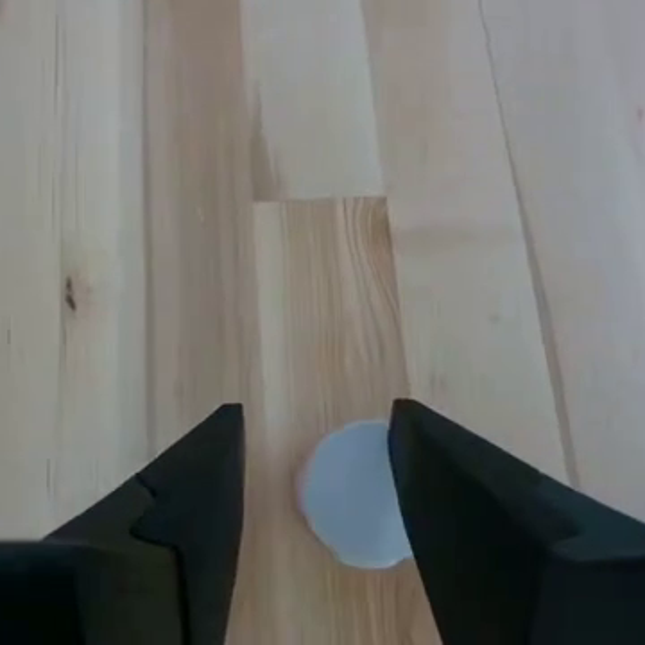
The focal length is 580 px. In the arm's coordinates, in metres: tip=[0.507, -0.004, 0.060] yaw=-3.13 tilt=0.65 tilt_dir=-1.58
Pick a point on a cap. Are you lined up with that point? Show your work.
Cap: at (353, 520)
Where the gripper would land if lowered vertically: (297, 457)
Gap right in the picture ≈ 0.006 m
Gap up in the picture ≈ -0.016 m
Picture right, in the arm's axes = (cos(yaw), sin(yaw)) = (cos(-3.13), sin(-3.13)) = (-1.000, -0.012)
Picture up, in the arm's axes = (-sin(yaw), cos(yaw)) = (0.012, -1.000)
Move = gap right * picture right + gap up * picture up = 0.006 * (-1.000, -0.012) + (-0.016) * (0.012, -1.000) = (-0.006, 0.016) m
New position = tip + move = (0.507, -0.004) + (-0.006, 0.016) = (0.501, 0.012) m
Length of the move = sqrt((-0.006)^2 + 0.016^2) = 0.017 m
Lined up (within 0.02 m)? 0.017 < 0.02, so yes
